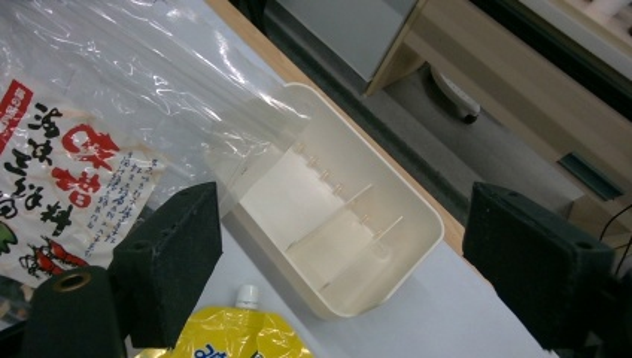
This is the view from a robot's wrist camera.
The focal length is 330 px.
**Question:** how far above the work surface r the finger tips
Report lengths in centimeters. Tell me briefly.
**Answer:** The fingertips are 23.0 cm off the work surface.

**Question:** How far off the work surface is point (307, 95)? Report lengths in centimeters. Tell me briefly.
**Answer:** Measured up from the work surface, point (307, 95) is at 9.0 cm.

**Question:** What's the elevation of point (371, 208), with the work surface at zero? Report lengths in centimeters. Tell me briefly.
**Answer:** Relative to the work surface, the height of point (371, 208) is 3.6 cm.

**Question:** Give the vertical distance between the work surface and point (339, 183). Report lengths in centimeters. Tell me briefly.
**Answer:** Measured up from the work surface, point (339, 183) is at 2.5 cm.

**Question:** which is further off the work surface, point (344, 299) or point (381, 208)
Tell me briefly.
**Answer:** Of point (344, 299) and point (381, 208), point (381, 208) is higher.

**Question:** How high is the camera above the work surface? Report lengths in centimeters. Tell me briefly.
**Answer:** The lens's height over the work surface is 31.4 cm.

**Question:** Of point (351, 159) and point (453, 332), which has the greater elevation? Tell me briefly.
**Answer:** The one that's higher is point (351, 159).

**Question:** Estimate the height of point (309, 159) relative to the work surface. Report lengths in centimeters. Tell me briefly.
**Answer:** Relative to the work surface, the height of point (309, 159) is 1.9 cm.

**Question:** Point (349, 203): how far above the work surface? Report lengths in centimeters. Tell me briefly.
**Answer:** Measured up from the work surface, point (349, 203) is at 2.2 cm.

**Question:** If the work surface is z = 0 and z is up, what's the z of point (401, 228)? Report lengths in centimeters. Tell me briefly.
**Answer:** Relative to the work surface, the height of point (401, 228) is 5.0 cm.

